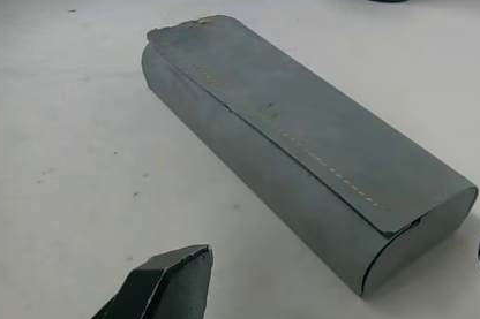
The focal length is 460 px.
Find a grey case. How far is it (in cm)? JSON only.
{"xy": [361, 194], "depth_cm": 13.6}
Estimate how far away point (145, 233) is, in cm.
15.8
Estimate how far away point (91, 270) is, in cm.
14.6
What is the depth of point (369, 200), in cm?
13.5
